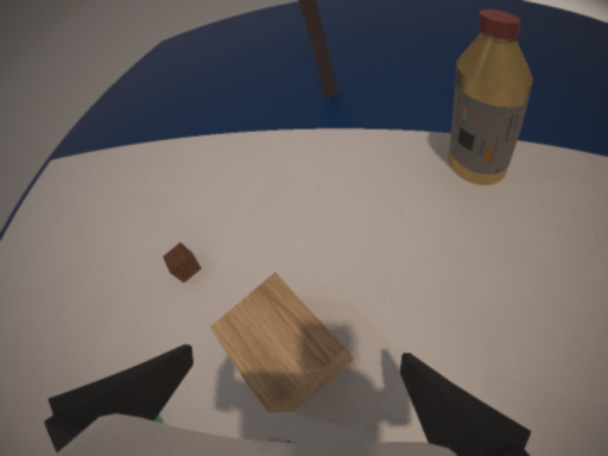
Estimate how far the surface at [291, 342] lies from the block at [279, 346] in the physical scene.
Around 0.7 cm

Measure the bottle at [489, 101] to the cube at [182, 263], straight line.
Around 28.2 cm

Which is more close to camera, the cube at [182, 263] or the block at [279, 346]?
The block

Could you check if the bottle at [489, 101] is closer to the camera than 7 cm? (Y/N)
N

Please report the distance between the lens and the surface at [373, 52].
Around 202.1 cm

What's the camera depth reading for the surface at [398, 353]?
Around 18.8 cm

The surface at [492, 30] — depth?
Around 14.1 cm

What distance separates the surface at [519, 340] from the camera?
Around 16.4 cm

